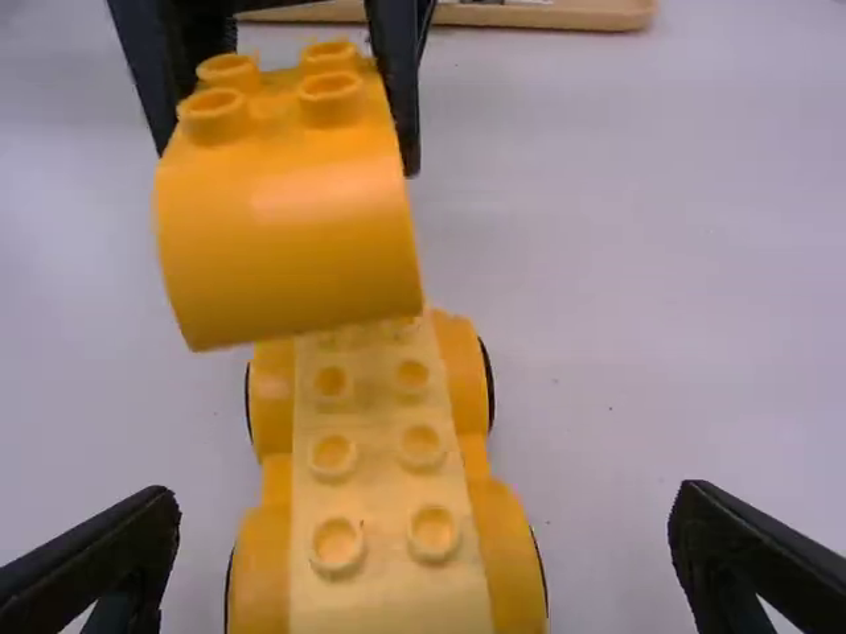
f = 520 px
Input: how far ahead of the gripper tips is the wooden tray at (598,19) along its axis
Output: 35.2 centimetres.
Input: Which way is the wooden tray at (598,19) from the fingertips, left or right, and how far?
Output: Right by 12.0 centimetres.
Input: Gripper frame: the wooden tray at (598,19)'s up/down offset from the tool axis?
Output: Up by 10.8 centimetres.
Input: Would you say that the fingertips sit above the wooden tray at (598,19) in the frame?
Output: No.
